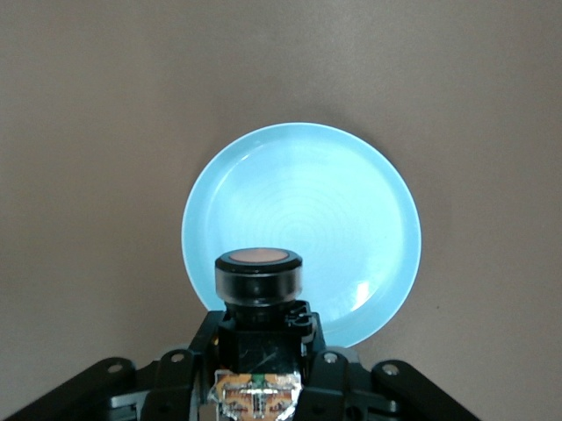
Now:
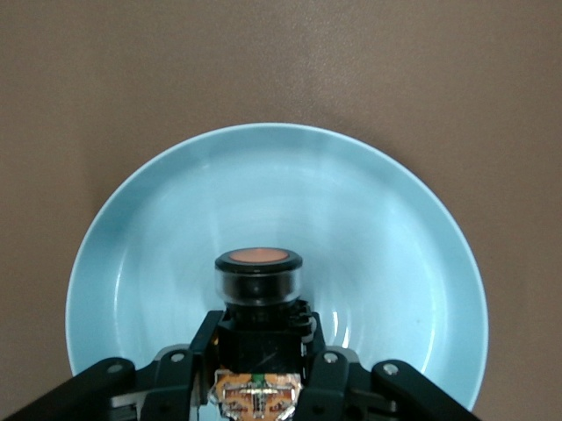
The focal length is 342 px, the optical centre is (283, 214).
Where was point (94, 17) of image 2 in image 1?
[186, 63]
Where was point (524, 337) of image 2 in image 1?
[451, 244]
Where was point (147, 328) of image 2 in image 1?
[224, 245]
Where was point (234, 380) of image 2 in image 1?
moved
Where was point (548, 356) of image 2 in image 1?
[466, 255]
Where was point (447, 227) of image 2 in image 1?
[395, 177]
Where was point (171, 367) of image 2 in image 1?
on the gripper
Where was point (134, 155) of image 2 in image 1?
[212, 143]
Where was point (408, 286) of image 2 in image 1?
[377, 214]
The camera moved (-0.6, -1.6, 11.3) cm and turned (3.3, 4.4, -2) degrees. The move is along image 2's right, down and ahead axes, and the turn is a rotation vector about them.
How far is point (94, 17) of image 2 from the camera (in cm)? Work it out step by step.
Same point in image 1: (186, 63)
Lens distortion: small
Without the rotation = (186, 63) rotated by (-3.3, -4.4, 2) degrees = (165, 79)
Parallax in x = 165 - 94 = 71 px
Pixels from centre = 165 - 283 = -118 px
Depth = (focal length * move right - pixels from centre * move ahead) / parallax = (342 * (-0.6) - (-118) * 11.3) / 71 = (-205.2 - (-1333.4)) / 71 = 1128.2 / 71 = 15.9 cm
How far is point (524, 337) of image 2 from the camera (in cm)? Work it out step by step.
Same point in image 1: (451, 244)
Lens distortion: small
Without the rotation = (451, 244) rotated by (-3.3, -4.4, 2) degrees = (419, 268)
Parallax in x = 419 - 524 = -105 px
Pixels from centre = 419 - 283 = 136 px
Depth = (focal length * move right - pixels from centre * move ahead) / parallax = (342 * (-0.6) - 136 * 11.3) / (-105) = (-205.2 - 1536.8) / (-105) = -1742 / (-105) = 16.6 cm
